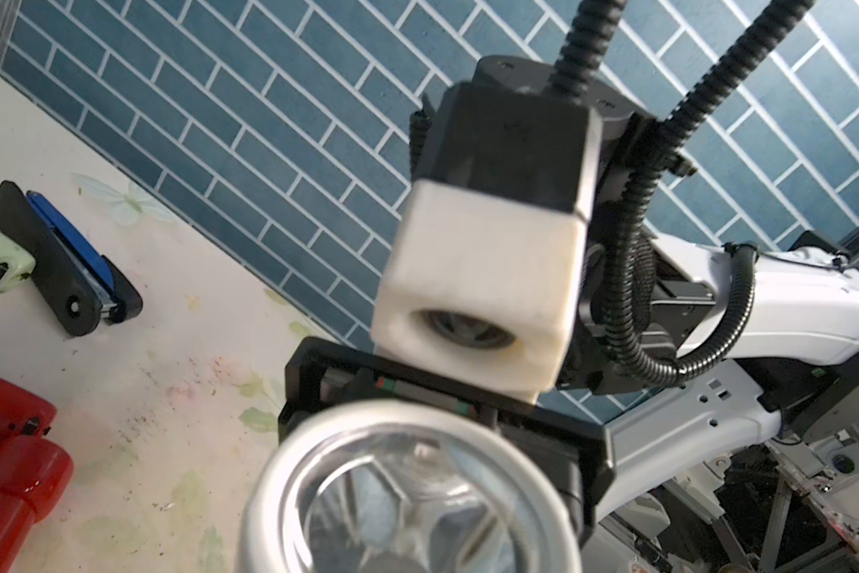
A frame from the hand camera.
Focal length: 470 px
Is the stapler @ <90, 295> located on the left relative to the gripper in this image? True or false? true
Along the gripper's forward direction, how far do the fingertips have left to the stapler @ <90, 295>? [inches] 11.2 inches
